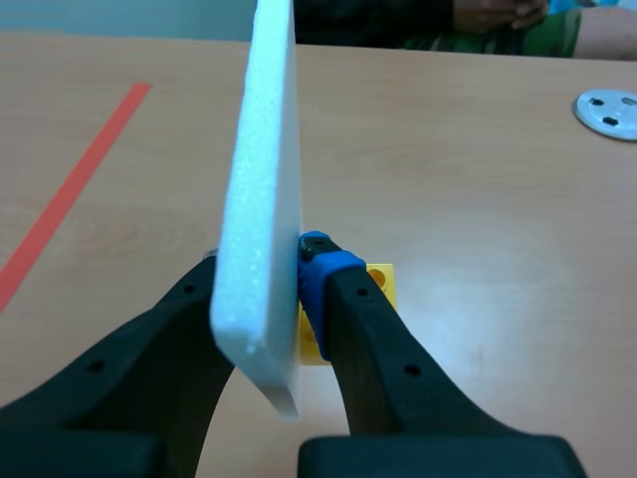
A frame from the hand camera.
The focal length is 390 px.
> What is the depth value of the round metal disc at pixel <609, 106>?
37.3 cm
> What's the distance from my viewpoint to the white foam card at pixel <261, 179>?
6.4 cm
> How far is point <157, 186> from where the picture was taken?
32.0 cm
